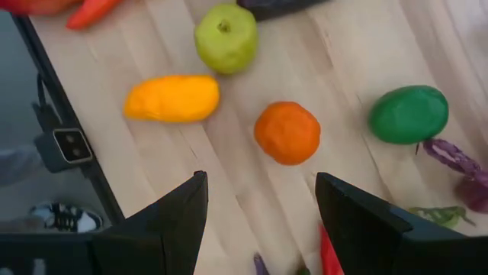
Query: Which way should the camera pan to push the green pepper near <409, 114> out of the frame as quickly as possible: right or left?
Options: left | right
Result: left
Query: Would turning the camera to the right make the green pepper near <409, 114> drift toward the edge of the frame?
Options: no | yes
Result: no
